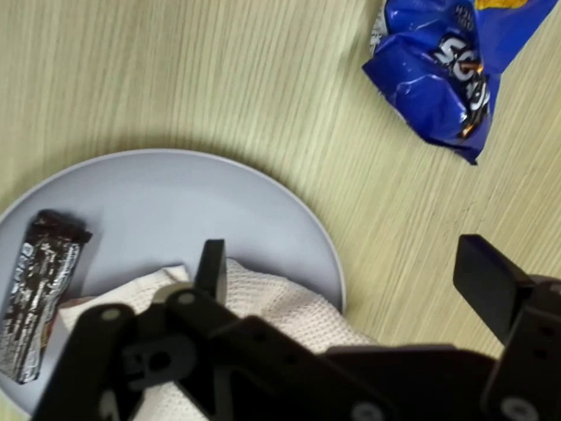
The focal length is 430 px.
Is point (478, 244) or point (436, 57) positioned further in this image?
point (436, 57)

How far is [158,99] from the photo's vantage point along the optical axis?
0.853 ft

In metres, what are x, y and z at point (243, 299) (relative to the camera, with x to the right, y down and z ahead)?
(-0.026, 0.062, 0.295)

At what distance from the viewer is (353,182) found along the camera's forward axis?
0.311 meters

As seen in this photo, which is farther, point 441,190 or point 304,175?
point 441,190

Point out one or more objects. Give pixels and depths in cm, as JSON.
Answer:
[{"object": "round grey plate", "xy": [146, 187], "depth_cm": 27.6}, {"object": "dark wrapped bar", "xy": [37, 292], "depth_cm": 26.4}, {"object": "crumpled cream cloth", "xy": [287, 302], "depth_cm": 31.0}]

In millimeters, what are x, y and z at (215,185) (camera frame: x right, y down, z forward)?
(-44, -17, 283)

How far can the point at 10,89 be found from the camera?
241 mm

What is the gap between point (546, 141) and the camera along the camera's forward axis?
0.329 metres

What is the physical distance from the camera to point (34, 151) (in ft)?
0.843

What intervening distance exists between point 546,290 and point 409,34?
0.581ft

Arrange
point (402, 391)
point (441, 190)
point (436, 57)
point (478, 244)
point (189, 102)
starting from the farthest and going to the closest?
point (441, 190)
point (189, 102)
point (436, 57)
point (478, 244)
point (402, 391)

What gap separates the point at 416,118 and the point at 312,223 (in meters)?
0.097

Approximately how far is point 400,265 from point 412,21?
18.5 cm

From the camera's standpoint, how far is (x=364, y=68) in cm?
24.8

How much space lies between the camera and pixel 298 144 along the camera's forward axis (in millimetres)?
291

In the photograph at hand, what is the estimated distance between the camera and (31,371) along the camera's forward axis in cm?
28.7

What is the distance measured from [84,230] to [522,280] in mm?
244
